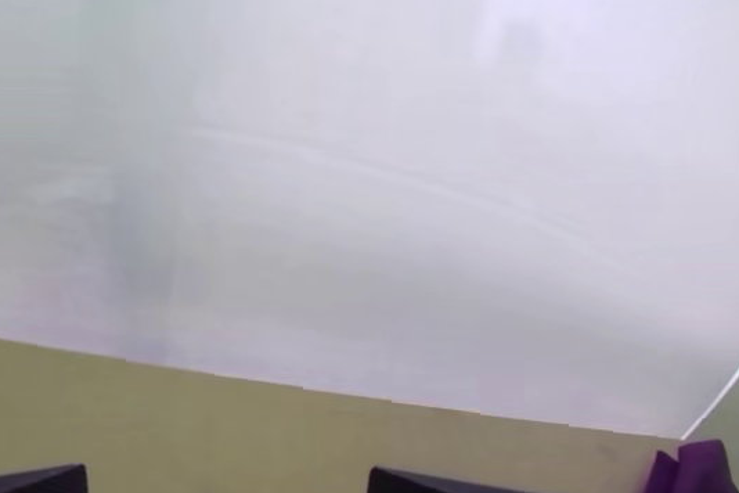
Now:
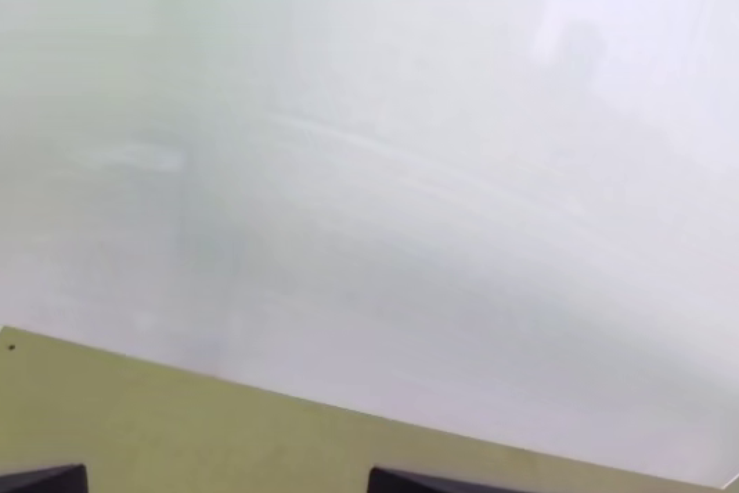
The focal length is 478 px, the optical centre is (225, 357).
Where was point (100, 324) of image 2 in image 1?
[49, 334]
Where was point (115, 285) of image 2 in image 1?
[60, 296]
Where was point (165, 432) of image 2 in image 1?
[109, 415]
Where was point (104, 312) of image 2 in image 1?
[52, 322]
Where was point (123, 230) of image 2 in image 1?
[65, 244]
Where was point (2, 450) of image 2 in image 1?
out of view
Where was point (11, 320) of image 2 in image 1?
out of view
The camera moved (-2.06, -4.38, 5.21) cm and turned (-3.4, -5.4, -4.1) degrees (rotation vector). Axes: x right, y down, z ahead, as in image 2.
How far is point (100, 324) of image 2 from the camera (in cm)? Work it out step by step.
Same point in image 1: (49, 334)
Lens distortion: too large to triangulate
Depth ≈ 62.4 cm
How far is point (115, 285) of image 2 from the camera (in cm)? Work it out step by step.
Same point in image 1: (60, 296)
Lens distortion: too large to triangulate
Depth ≈ 57.2 cm
